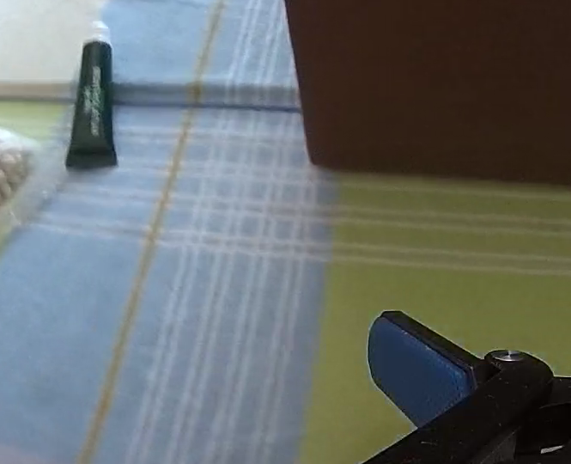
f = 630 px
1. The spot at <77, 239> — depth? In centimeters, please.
~27 centimeters
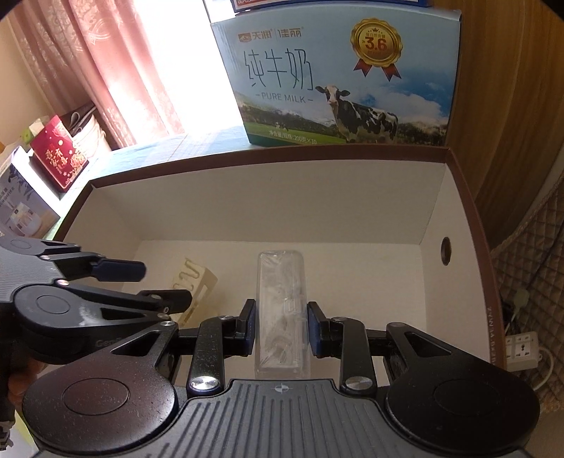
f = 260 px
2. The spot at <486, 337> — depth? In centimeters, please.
~9 centimeters
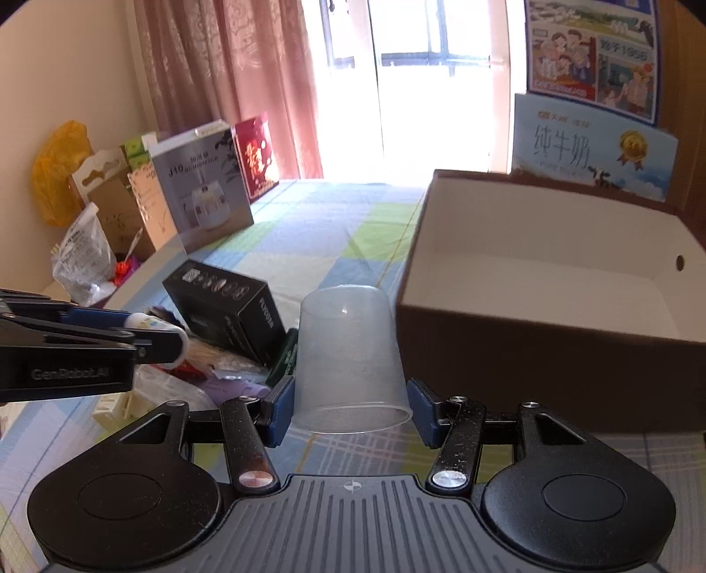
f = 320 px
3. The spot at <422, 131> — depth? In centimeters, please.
~145 centimeters
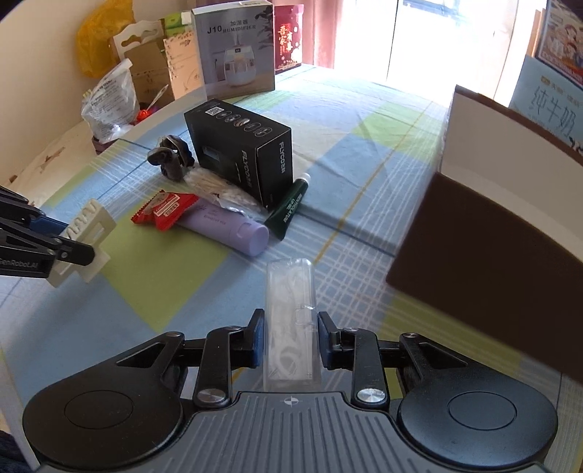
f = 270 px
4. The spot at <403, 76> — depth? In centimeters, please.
~125 centimeters
